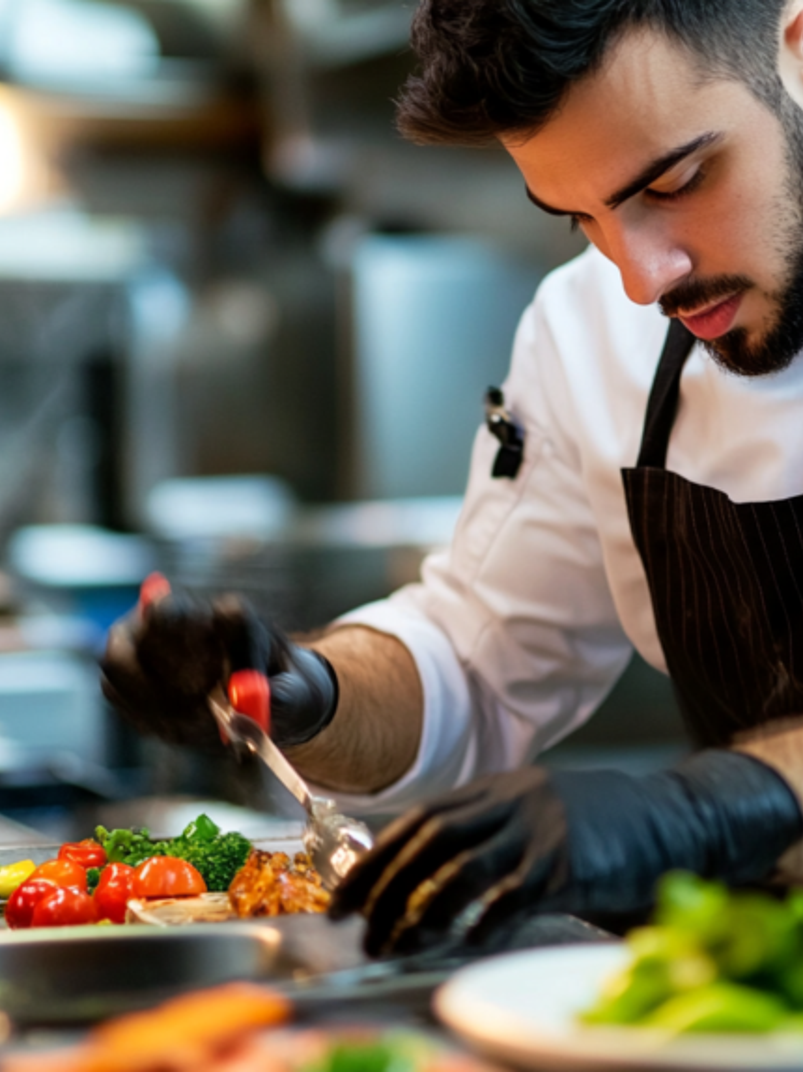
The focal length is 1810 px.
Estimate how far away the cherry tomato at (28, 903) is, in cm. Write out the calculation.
Endpoints: (45, 879), (9, 928)
Real size: about 4.8 cm
Size in the image = sqrt((45 - 9)^2 + (928 - 879)^2) = 61 px
Distance from the camera = focal length * real size / size in the image = 1810 * 4.8 / 61 = 142.4 cm
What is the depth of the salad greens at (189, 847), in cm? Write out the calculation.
Endpoints: (98, 826), (240, 867)
Real size: about 12.9 cm
Size in the image = sqrt((240 - 98)^2 + (867 - 826)^2) = 148 px
Distance from the camera = focal length * real size / size in the image = 1810 * 12.9 / 148 = 157.8 cm
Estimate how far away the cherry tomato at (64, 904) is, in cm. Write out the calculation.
Endpoints: (32, 912), (97, 907)
Real size: about 5.1 cm
Size in the image = sqrt((97 - 32)^2 + (912 - 907)^2) = 65 px
Distance from the camera = focal length * real size / size in the image = 1810 * 5.1 / 65 = 142.0 cm
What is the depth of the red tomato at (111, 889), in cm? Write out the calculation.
Endpoints: (123, 863), (103, 918)
Real size: about 4.7 cm
Size in the image = sqrt((123 - 103)^2 + (918 - 863)^2) = 59 px
Distance from the camera = focal length * real size / size in the image = 1810 * 4.7 / 59 = 144.2 cm
